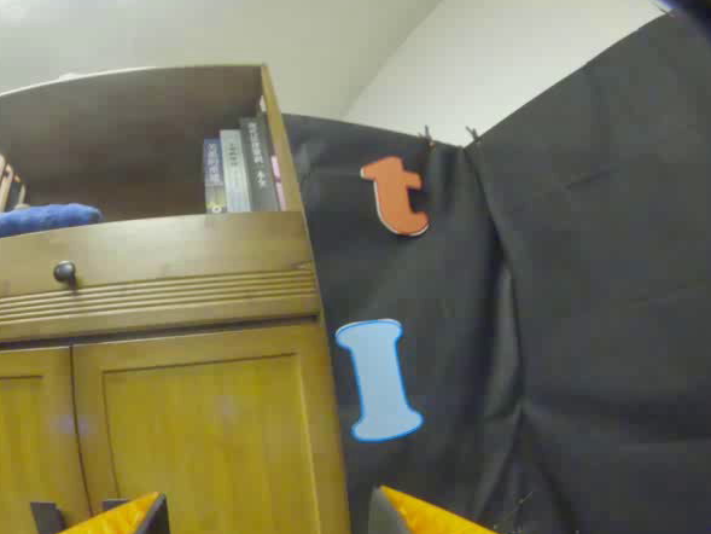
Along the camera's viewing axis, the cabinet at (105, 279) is 0.345 m out.
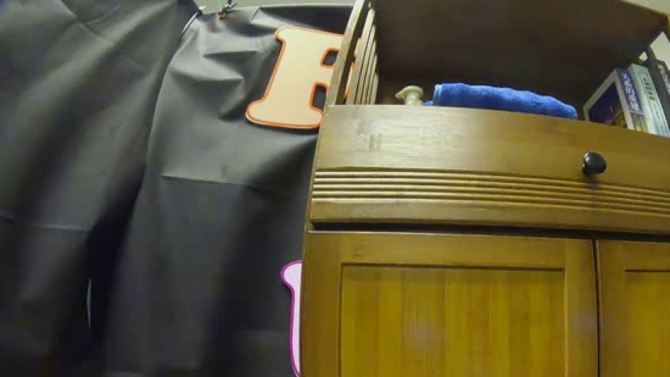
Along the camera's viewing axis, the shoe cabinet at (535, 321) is 0.289 m out.
